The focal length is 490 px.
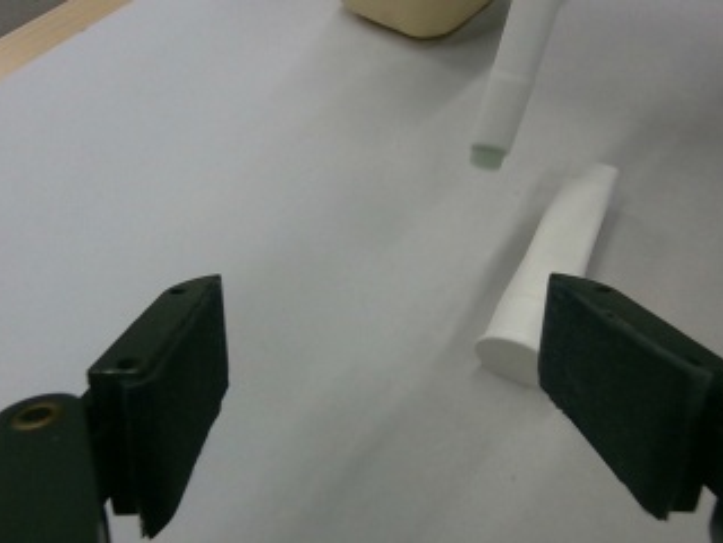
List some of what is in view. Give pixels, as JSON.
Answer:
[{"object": "cap", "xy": [550, 272]}]

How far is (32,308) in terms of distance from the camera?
205mm

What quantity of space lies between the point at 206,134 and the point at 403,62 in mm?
114

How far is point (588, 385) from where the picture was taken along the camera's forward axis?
3.48 inches

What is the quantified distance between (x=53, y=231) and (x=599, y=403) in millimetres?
240

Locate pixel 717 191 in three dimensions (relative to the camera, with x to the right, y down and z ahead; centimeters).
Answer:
(14.6, -3.3, 20.5)

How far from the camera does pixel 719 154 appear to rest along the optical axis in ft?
0.705

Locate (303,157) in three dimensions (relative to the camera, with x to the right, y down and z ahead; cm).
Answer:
(-2.8, -5.6, 23.8)

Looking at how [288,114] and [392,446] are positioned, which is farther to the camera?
[288,114]

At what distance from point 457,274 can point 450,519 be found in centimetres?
8.8

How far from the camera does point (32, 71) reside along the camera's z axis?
0.988 feet

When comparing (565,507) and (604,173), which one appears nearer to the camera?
(565,507)

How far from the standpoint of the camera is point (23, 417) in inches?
2.41

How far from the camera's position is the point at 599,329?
84 millimetres

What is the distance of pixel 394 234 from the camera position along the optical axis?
0.209 metres

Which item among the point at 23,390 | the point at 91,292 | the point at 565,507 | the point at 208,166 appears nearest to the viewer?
the point at 565,507

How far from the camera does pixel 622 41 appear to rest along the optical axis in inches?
10.28

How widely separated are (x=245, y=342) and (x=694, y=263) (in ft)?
0.569
